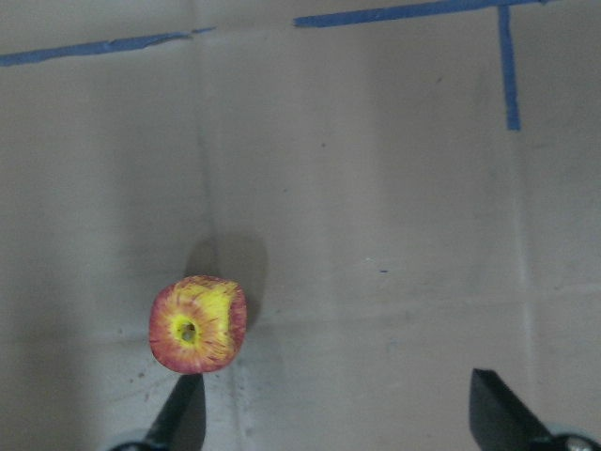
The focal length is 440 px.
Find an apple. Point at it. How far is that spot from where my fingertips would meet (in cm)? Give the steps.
Where the fingertips would meet: pixel (334, 383), depth: about 16.0 cm
Apple: pixel (199, 312), depth: about 29.2 cm
Forward = object depth - fingertip depth = 29.2 - 16.0 = 13.2 cm
Right of the fingertips: about -8.1 cm
Down from the fingertips: about -0.1 cm
Total distance = sqrt(forward^2 + right^2 + down^2) = sqrt(13.2^2 + (-8.1)^2 + (-0.1)^2) = 15.5 cm
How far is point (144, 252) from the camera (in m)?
0.354
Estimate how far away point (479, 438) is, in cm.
13.9
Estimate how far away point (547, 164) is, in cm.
34.2
